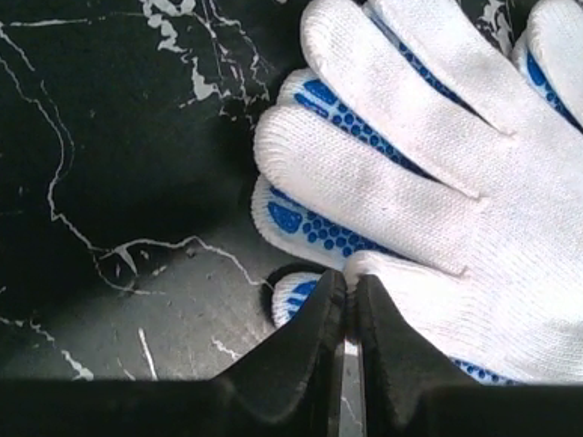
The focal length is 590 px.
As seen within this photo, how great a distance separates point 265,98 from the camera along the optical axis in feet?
0.590

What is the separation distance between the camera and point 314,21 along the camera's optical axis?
171 mm

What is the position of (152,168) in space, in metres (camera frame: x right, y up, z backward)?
(-0.038, 0.014, -0.169)

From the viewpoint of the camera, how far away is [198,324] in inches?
7.14

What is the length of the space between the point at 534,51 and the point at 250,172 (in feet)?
0.374

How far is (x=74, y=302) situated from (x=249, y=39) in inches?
3.48

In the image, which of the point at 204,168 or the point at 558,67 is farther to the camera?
the point at 558,67

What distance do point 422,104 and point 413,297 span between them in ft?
0.203

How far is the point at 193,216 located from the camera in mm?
176

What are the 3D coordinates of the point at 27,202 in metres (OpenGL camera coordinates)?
(-0.067, 0.004, -0.158)

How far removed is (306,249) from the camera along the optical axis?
0.600ft

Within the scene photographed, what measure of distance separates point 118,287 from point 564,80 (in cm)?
17.0

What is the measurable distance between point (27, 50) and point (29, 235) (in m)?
0.047

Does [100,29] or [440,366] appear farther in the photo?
[100,29]

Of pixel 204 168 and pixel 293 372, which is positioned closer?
pixel 293 372

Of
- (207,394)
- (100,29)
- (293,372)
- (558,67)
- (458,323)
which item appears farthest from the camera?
(558,67)

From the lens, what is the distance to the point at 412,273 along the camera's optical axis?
6.89 inches

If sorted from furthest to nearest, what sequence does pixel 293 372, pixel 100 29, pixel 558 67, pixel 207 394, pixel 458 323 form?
pixel 558 67 > pixel 458 323 > pixel 100 29 > pixel 293 372 > pixel 207 394

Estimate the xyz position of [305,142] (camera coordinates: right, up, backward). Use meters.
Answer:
(0.004, 0.022, -0.172)

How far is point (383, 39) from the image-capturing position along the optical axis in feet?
0.595

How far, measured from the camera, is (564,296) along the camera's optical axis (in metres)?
0.204

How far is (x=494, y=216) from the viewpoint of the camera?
0.637ft

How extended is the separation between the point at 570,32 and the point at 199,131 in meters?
0.142
